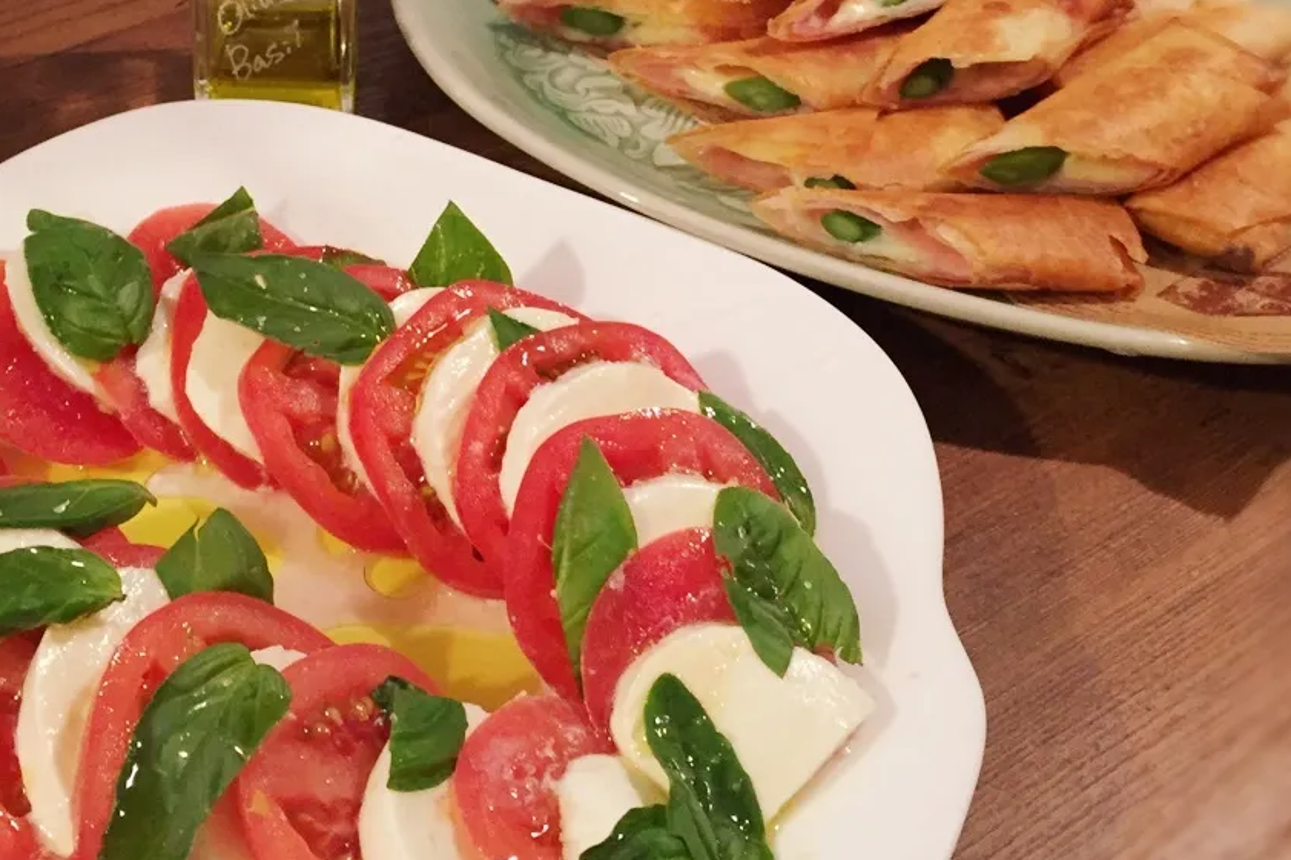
- Set the gripper width for the tomato slice seen at (395, 429): how wide is it? Use a full sentence.
- A gripper closing on the tomato slice seen at (395, 429) needs an opening of about 6.1 cm.
- Camera distance of the tomato slice seen at (395, 429)? Use a full sentence.
- From where the picture was taken, the tomato slice seen at (395, 429) is about 56.4 cm away.
